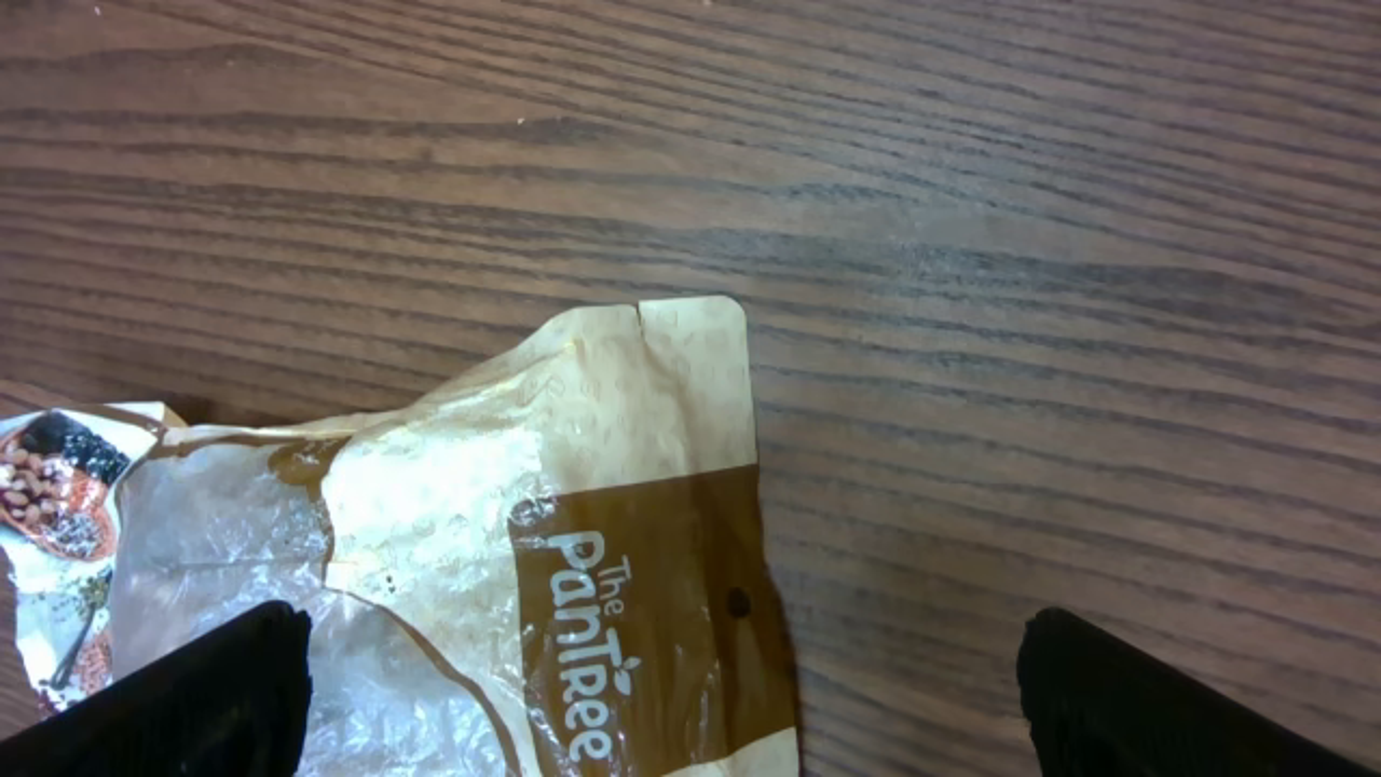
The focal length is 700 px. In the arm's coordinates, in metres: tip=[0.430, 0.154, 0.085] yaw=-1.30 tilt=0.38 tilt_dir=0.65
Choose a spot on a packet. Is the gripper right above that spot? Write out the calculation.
Packet: at (506, 529)
Going straight down, the gripper lands at: (733, 500)
Gap right in the image ≈ -0.050 m
Gap up in the image ≈ -0.003 m
Image right, in the arm's axes = (cos(yaw), sin(yaw)) = (cos(-1.30), sin(-1.30)) = (0.267, -0.964)
Image up, in the arm's axes = (-sin(yaw), cos(yaw)) = (0.964, 0.267)
Move = gap right · image right + gap up · image up = -0.050 · (0.267, -0.964) + (-0.003) · (0.964, 0.267) = (-0.016, 0.047) m
Target = tip + move = (0.430, 0.154) + (-0.016, 0.047) = (0.414, 0.201) m
Length of the move = √((-0.016)² + 0.047²) = 0.050 m
Lined up (within 0.02 m)? 0.050 ≥ 0.02, so no
